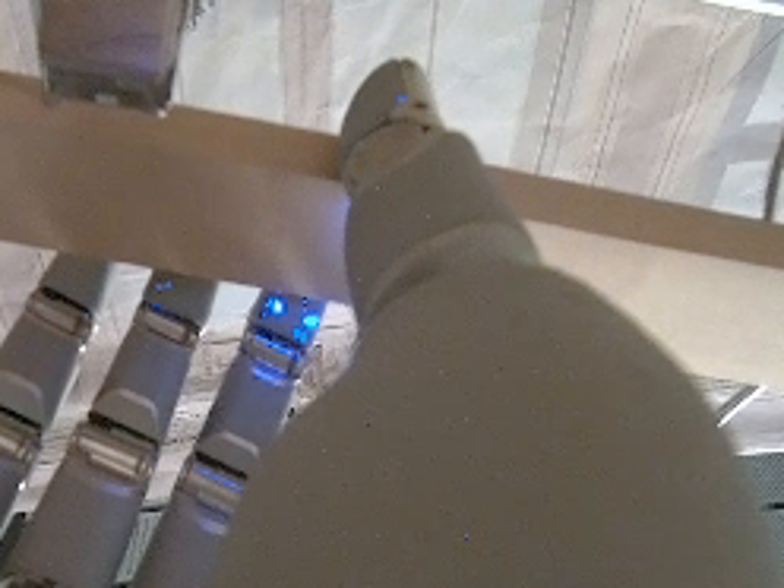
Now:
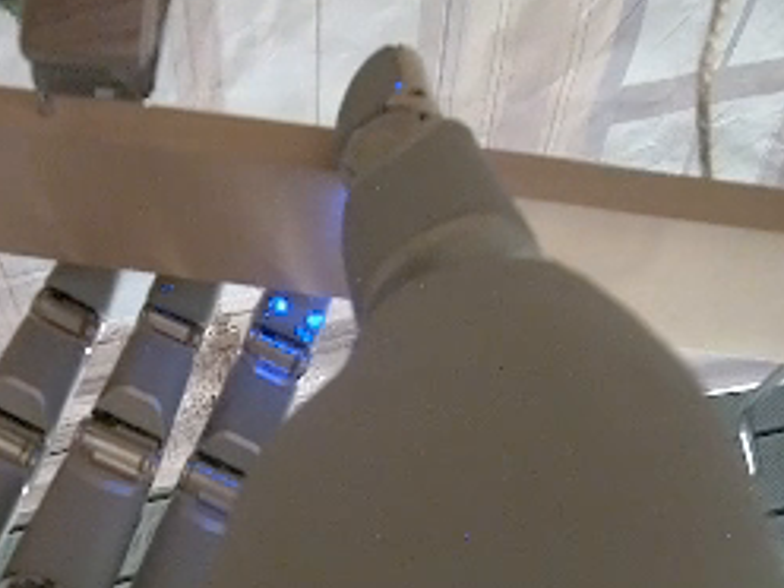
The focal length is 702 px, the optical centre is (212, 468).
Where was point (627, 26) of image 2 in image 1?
[756, 65]
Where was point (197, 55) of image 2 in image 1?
[309, 75]
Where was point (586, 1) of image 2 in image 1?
[713, 38]
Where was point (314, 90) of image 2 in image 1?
hidden
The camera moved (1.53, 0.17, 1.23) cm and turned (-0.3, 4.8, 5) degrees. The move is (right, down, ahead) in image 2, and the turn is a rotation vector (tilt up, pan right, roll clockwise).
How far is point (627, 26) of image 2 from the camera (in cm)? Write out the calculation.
In image 1: (756, 65)
Lens distortion: small, but non-square pixels can throw off triangulation
Depth by eye ≈ 56.5 cm
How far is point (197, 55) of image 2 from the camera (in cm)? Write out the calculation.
In image 1: (309, 75)
Lens distortion: small, but non-square pixels can throw off triangulation
Depth by eye ≈ 53.4 cm
